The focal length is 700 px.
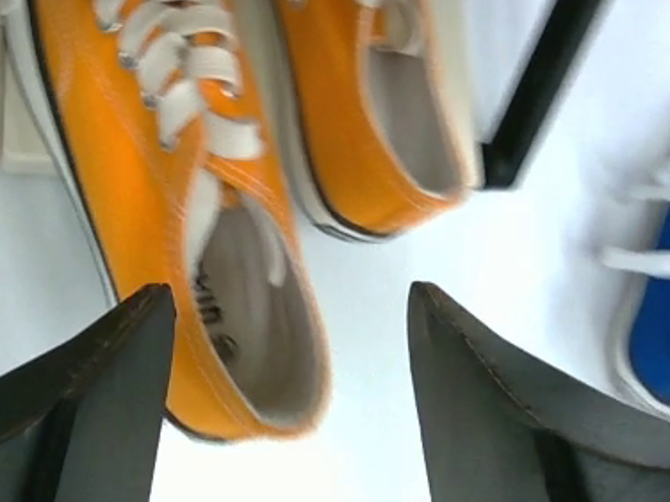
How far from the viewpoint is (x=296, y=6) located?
0.268 m

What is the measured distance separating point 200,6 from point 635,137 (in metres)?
0.338

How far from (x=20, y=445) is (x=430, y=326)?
75 mm

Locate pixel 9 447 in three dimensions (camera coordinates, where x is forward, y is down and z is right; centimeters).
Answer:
(6.5, 1.9, -3.1)

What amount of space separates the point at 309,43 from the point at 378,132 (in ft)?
0.158

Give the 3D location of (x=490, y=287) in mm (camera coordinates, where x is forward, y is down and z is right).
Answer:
(391, 20, 85)

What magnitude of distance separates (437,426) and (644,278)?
34.2 centimetres

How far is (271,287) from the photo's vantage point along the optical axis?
0.235m

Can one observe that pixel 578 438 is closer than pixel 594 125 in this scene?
Yes

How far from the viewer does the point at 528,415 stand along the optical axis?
8.2 centimetres

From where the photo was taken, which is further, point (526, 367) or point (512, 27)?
point (512, 27)

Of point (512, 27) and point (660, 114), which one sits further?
point (660, 114)

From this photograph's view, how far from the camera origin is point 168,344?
0.474 ft

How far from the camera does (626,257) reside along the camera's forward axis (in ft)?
1.322

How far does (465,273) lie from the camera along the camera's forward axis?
38.4 cm

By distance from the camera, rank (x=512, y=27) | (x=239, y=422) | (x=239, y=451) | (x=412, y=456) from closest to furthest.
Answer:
(x=239, y=422) → (x=239, y=451) → (x=412, y=456) → (x=512, y=27)

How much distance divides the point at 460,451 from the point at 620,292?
37.0cm

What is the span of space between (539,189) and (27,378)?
367mm

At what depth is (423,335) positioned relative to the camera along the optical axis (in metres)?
0.134

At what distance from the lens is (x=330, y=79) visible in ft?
0.857

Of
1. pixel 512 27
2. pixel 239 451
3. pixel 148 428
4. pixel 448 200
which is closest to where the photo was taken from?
pixel 148 428

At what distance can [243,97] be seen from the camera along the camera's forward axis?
0.230 metres

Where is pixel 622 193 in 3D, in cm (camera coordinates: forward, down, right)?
(45.3, -3.7, 18.2)
